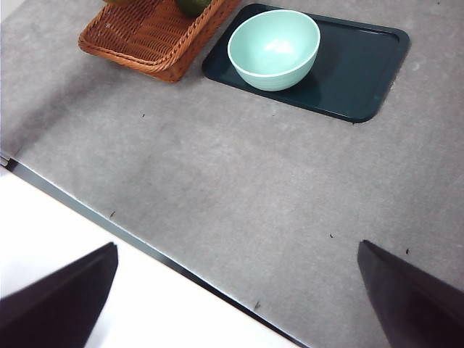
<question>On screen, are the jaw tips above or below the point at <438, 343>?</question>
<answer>above</answer>
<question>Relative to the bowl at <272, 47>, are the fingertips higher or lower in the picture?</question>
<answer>lower</answer>
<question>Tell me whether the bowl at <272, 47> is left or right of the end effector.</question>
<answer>right</answer>
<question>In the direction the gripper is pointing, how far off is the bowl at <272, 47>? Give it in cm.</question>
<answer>40.0</answer>
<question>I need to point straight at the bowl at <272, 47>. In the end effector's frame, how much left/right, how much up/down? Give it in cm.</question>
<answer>5.0 right; 7.0 up</answer>
